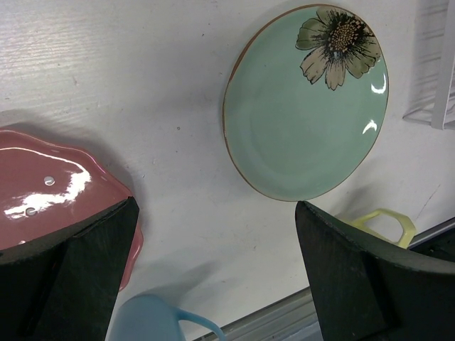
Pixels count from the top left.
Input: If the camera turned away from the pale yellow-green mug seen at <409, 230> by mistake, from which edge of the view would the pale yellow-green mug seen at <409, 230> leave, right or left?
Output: right
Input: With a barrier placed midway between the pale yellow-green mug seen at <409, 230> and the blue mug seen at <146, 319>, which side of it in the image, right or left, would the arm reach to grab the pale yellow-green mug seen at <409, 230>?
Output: right
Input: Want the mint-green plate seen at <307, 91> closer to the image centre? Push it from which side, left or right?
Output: right
